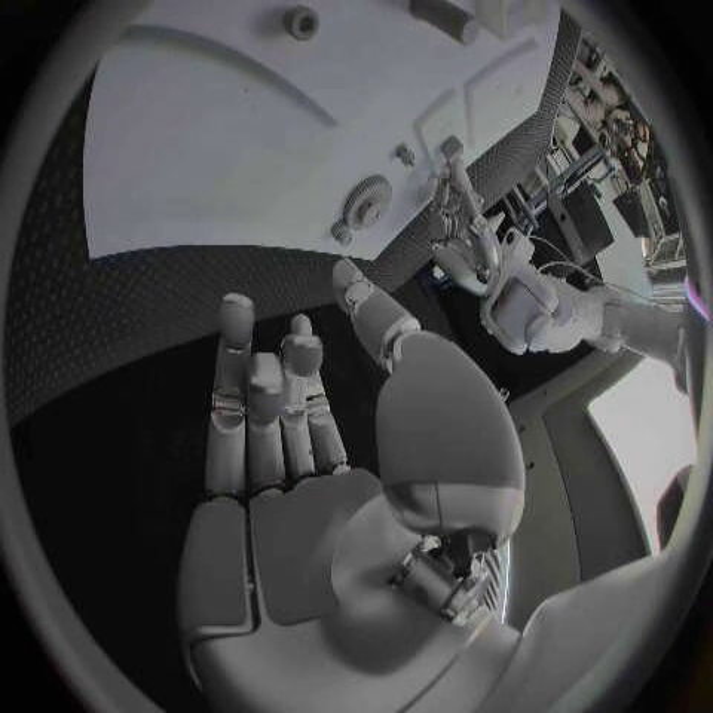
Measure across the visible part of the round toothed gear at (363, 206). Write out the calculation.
Actual span ≈ 6.0 cm
Opposite edges: (346, 224), (389, 181)
Apparent span = √((389 − 346)² + (224 − 181)²) = 61 px
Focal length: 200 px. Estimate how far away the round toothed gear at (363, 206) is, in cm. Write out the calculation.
Distance = focal length × actual span ÷ apparent span = 200 × 6.0 ÷ 61 = 19.7 cm
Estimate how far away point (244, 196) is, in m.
0.114
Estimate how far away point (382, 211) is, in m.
0.207
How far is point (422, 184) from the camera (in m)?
0.229
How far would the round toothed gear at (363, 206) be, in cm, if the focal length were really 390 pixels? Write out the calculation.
Distance = focal length × actual span ÷ apparent span = 390 × 6.0 ÷ 61 = 38.4 cm
